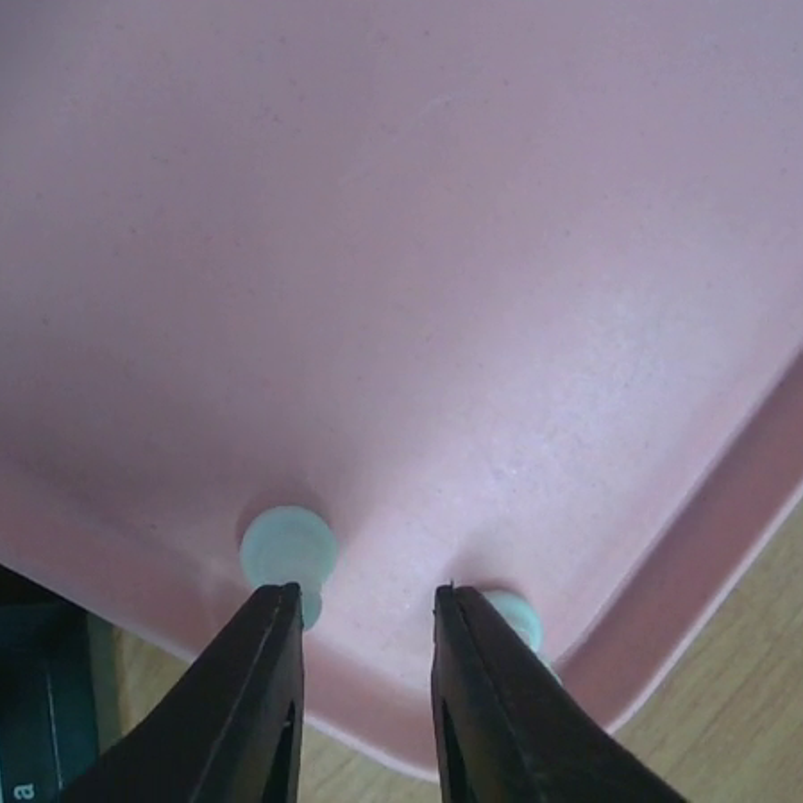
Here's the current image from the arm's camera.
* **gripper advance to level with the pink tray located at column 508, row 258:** 0.042 m
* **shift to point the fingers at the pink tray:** 0.023 m to the right, then 0.040 m up
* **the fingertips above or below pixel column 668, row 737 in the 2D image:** above
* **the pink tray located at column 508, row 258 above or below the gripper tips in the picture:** above
